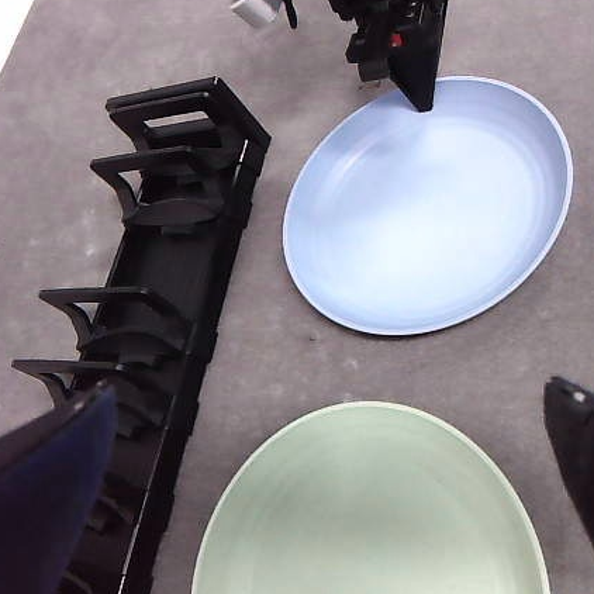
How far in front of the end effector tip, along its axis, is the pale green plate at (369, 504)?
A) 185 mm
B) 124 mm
A) 185 mm

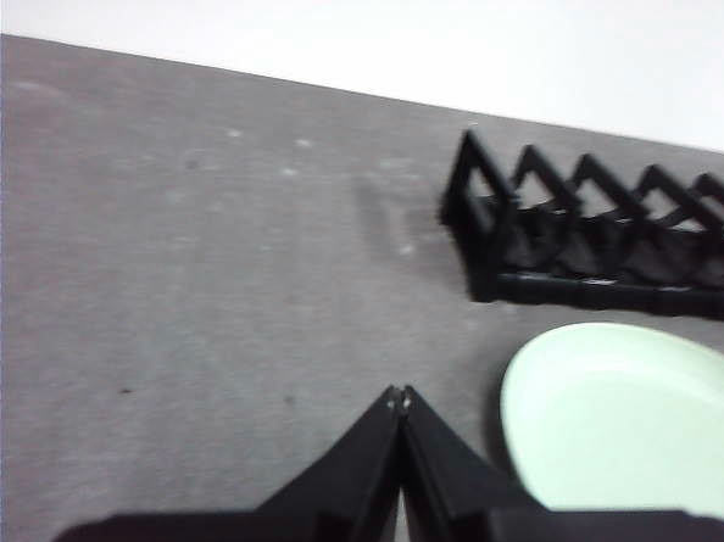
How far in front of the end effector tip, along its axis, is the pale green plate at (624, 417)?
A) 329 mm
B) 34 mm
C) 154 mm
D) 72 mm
C) 154 mm

